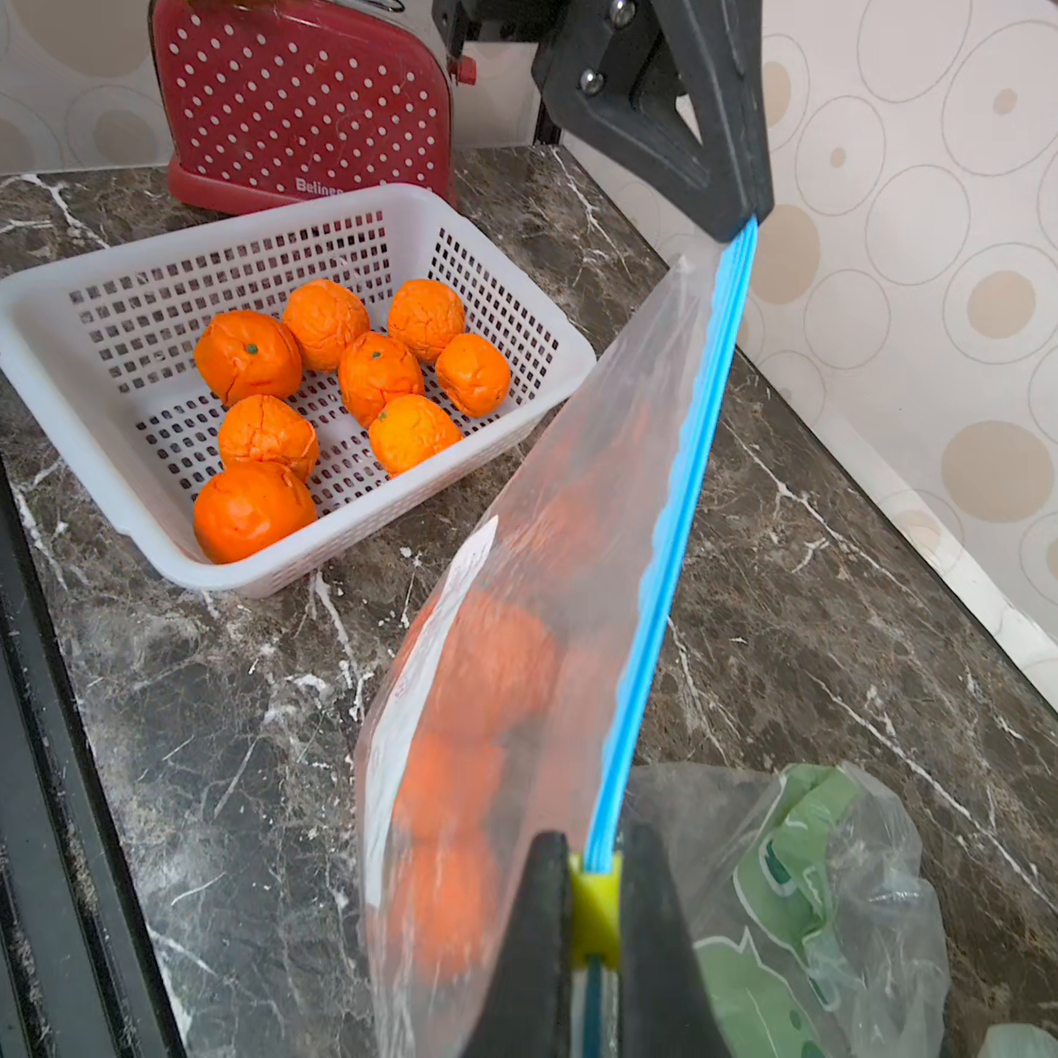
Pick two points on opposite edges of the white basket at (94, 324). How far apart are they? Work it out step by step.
Actual size ≈ 36.0 cm
Edges: (76, 475), (474, 227)
Size in pixels = √((474 − 76)² + (475 − 227)²) = 469 px
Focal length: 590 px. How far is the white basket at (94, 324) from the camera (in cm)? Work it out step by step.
Distance from the camera = focal length × actual size / size in pixels = 590 × 36.0 / 469 = 45.3 cm
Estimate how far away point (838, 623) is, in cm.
57.7
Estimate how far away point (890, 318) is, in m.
0.650
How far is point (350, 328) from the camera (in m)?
0.498
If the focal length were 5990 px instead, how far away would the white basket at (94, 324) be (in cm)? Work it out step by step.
Distance from the camera = focal length × actual size / size in pixels = 5990 × 36.0 / 469 = 459.8 cm
